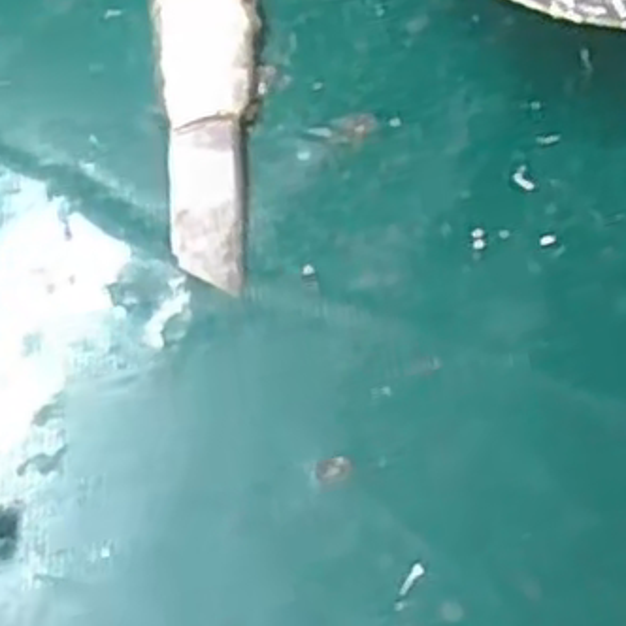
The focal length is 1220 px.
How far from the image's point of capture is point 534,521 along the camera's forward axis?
283mm

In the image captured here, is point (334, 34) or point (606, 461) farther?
point (334, 34)

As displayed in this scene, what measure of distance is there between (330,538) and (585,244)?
0.10 meters

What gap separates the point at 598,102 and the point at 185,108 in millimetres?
107

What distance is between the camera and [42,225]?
30.6 cm

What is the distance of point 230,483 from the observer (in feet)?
0.94

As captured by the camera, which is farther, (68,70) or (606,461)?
(68,70)

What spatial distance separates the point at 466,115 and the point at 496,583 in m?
0.12

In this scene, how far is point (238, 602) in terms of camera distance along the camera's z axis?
0.28 metres

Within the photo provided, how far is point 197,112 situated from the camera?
309 mm

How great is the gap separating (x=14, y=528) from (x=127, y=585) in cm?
3.0

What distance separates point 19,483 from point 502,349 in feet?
0.39

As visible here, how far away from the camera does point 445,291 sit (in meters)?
0.30

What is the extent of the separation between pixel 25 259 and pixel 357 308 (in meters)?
0.08

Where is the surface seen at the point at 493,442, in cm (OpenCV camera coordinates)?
(4.2, 3.0, 28.8)

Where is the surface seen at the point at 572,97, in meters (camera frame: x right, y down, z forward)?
(0.067, -0.056, 0.315)

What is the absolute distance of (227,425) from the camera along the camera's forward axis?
0.29m

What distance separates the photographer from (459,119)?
314 millimetres

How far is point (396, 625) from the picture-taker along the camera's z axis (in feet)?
0.91

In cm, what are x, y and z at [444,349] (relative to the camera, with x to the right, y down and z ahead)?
(3.1, 0.9, 29.4)

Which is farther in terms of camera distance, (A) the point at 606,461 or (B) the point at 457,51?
(B) the point at 457,51
